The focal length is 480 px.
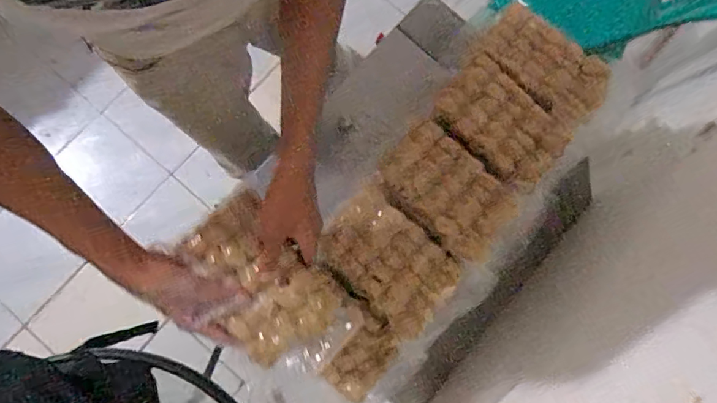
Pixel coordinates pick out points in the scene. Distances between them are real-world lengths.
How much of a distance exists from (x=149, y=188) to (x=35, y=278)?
0.567 metres

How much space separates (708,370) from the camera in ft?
1.712

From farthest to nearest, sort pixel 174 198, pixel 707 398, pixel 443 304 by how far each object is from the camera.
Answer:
pixel 174 198 → pixel 443 304 → pixel 707 398

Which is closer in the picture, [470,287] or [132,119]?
[470,287]

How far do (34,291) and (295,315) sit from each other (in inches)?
58.71

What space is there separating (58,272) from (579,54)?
182.4 centimetres

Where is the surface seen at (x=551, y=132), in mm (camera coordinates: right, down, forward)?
(287, -103, 717)

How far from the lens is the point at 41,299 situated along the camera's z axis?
1.639m

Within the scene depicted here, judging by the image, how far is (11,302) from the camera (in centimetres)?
155.3

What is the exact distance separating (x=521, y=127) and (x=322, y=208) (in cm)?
32.1

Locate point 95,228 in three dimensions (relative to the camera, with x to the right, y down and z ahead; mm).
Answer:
(-287, 30, 526)

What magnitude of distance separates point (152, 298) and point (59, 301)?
134.1 cm

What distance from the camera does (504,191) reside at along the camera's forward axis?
2.287ft

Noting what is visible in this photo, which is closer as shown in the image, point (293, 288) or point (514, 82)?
point (293, 288)

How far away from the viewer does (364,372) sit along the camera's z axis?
2.331 feet

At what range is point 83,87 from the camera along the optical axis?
1543mm

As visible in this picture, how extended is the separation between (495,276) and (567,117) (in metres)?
0.269

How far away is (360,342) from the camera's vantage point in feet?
2.348

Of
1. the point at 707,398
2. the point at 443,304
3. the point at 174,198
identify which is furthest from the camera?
the point at 174,198

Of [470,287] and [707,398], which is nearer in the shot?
[707,398]

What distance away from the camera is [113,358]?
0.769m

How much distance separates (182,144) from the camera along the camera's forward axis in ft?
5.256

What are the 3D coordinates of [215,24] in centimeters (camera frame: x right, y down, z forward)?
(-19.1, -23.7, 64.3)
